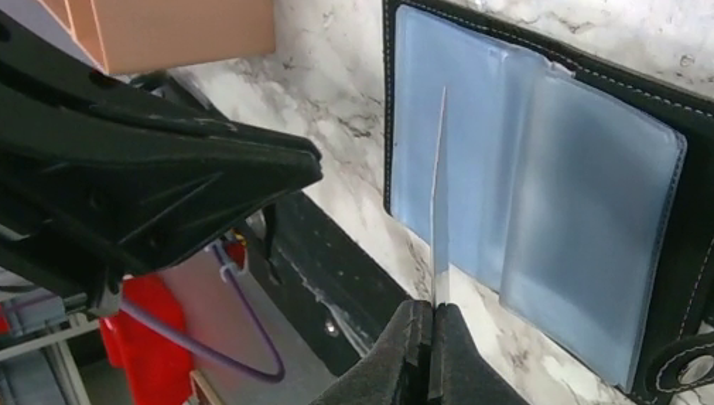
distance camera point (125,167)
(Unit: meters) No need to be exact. Approximately 0.22 m.
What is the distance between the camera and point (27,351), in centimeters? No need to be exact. That's 238 cm.
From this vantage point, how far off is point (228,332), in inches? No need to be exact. Point (228,332) sits about 25 in away.
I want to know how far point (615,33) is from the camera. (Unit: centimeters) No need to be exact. The depth is 17 cm.
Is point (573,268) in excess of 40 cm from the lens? no
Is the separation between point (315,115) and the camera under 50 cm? yes
